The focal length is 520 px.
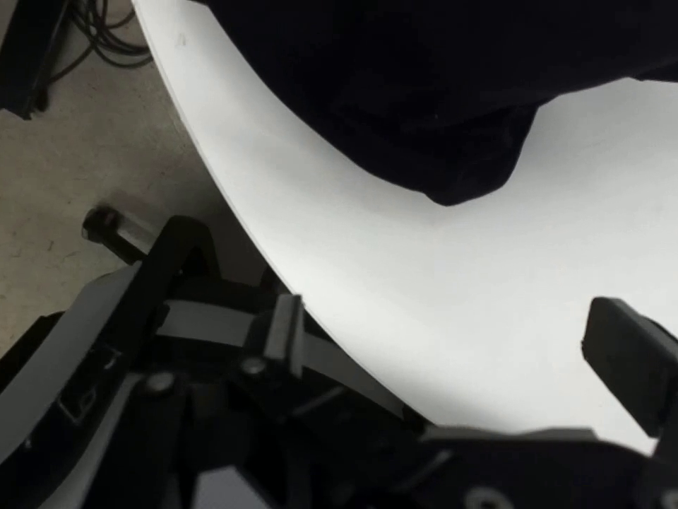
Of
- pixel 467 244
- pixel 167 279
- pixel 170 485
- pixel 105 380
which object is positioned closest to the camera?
pixel 170 485

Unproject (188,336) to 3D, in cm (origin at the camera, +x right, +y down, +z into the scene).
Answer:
(-15.5, 8.4, 53.7)

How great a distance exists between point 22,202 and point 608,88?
1.010 metres

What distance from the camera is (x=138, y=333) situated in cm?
47.8

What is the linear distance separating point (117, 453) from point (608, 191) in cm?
28.9

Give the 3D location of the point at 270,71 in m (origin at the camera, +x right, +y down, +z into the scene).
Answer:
(-0.032, -0.084, 0.240)

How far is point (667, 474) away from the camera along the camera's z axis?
77 mm

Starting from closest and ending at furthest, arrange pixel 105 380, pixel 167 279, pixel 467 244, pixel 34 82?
1. pixel 467 244
2. pixel 105 380
3. pixel 167 279
4. pixel 34 82

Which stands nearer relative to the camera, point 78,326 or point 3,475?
point 3,475

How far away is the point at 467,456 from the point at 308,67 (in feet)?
0.625

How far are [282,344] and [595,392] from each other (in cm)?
28.8

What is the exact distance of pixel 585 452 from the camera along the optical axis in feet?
0.306

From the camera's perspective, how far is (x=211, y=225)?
1.018 m

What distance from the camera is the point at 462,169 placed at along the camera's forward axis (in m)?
0.254

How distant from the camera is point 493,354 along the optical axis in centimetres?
32.2

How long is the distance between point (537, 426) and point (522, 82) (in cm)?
24.1

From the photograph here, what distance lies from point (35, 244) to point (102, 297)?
1.903ft

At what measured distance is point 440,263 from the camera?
300 millimetres

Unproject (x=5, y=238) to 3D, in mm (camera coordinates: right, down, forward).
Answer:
(-631, -30, 990)

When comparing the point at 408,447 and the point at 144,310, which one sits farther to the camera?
the point at 144,310

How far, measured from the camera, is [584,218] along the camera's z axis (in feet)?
0.977

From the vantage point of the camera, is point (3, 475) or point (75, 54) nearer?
point (3, 475)

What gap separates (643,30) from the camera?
6.58 inches
